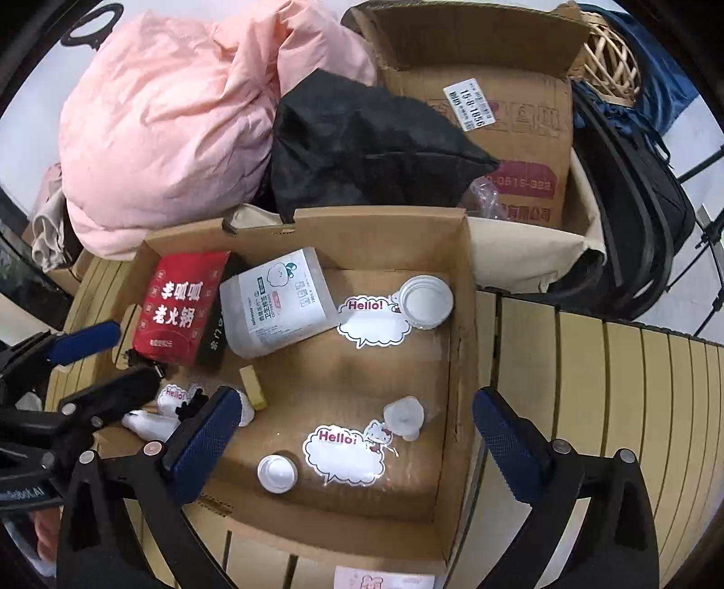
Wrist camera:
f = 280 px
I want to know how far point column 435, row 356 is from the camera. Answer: Approximately 195 millimetres.
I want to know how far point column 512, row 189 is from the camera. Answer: Approximately 272 millimetres.
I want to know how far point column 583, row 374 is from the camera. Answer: Approximately 168 millimetres.
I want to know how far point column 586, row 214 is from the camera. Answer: Approximately 209 millimetres.
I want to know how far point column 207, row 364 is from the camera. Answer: Approximately 204 millimetres.
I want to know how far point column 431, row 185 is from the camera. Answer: Approximately 173 millimetres.
